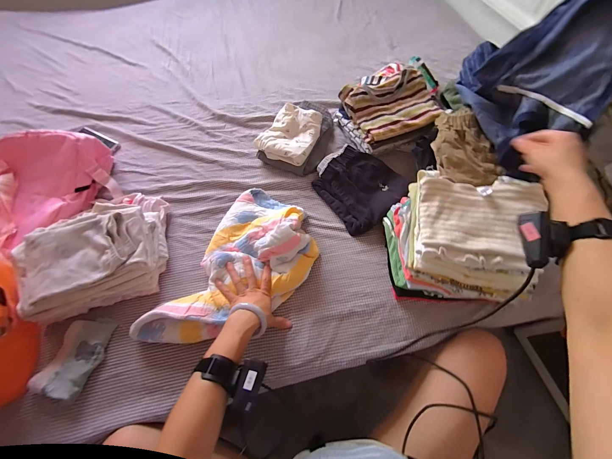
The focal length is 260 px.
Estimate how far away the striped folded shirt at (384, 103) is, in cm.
71.9
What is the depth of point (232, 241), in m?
0.521
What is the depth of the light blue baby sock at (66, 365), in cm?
52.2
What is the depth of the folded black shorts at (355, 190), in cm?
68.4
